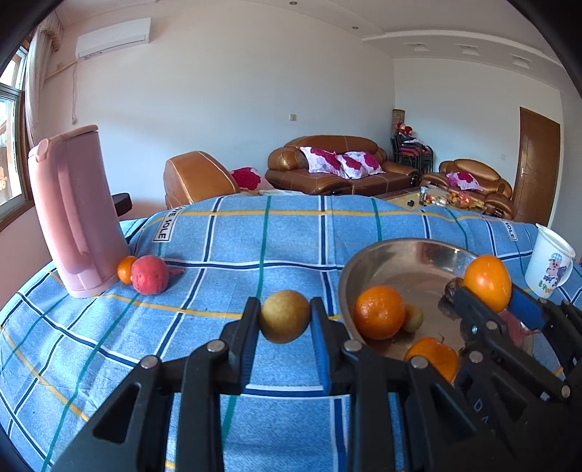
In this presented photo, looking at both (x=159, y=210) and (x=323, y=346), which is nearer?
(x=323, y=346)

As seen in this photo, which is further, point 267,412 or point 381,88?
point 381,88

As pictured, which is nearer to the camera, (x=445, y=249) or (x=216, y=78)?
(x=445, y=249)

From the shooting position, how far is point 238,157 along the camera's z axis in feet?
7.704

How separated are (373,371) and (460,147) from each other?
14.365ft

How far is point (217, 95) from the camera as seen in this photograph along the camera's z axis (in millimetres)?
1903

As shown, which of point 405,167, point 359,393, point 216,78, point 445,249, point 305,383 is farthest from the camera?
point 405,167

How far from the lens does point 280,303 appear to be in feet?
0.356

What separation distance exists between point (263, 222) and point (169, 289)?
154 mm

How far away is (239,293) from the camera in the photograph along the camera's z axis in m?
0.243

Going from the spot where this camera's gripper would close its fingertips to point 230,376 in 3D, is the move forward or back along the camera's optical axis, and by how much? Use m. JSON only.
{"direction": "back", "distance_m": 0.067}

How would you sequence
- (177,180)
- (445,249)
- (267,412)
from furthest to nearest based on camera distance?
(177,180) > (445,249) > (267,412)

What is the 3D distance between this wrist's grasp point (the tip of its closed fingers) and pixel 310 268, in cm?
14.5

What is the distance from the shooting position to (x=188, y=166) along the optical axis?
1140mm

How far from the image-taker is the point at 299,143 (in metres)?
2.477

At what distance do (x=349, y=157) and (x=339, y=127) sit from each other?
2.519 feet

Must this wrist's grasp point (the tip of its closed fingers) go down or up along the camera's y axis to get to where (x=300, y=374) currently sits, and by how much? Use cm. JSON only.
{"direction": "down", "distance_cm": 6.5}

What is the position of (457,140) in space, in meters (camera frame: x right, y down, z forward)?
(3.019, -1.892, 2.672)

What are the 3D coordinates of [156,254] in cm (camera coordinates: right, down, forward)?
(-18.9, 1.0, 29.0)

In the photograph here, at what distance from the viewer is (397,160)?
3.435m

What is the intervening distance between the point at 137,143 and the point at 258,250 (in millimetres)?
2245

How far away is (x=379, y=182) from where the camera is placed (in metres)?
2.395

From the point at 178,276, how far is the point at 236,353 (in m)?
0.231

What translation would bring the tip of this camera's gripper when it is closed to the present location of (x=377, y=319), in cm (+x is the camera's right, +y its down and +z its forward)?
(7.7, 2.4, 3.6)

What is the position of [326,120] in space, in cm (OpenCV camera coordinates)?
(60.2, -182.0, 276.4)

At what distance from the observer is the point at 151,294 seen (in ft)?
0.769
